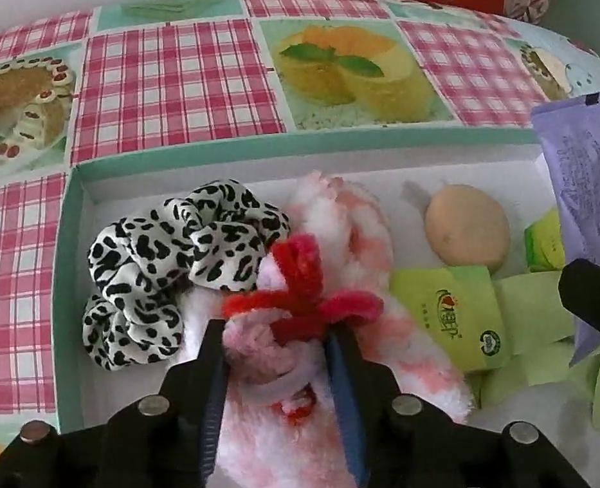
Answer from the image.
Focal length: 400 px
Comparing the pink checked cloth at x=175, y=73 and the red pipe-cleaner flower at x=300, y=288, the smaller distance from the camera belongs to the red pipe-cleaner flower.
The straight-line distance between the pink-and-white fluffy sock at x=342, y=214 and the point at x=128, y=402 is 11.1 centimetres.
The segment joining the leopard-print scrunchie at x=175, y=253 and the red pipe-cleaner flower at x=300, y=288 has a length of 4.2 centimetres.
